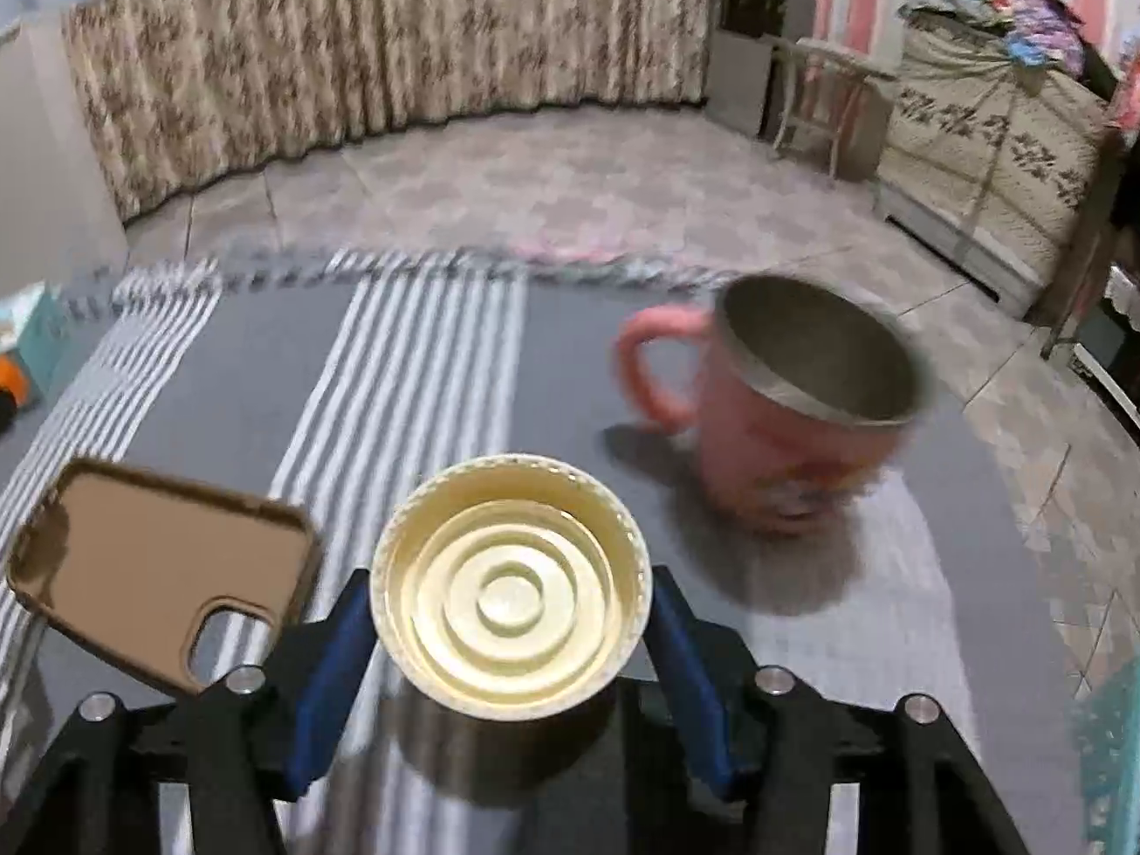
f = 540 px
Q: How wide is the cream ribbed lid, so I know how far to open the claw in inches? Tell me briefly.
A: 2.3 inches
Q: What distance is there between the pink mug seen at [794, 430] and the cream ribbed lid seen at [511, 630] in inches? Tell me briefly.
A: Best guess: 3.6 inches.
Q: Tell me the distance between the camera and the cream ribbed lid. In inches, please. Tell me briefly.
A: The cream ribbed lid sits about 4.1 inches away.
Q: i need the depth for the pink mug
In inches, please. Tell me briefly.
A: Maybe 5.2 inches.
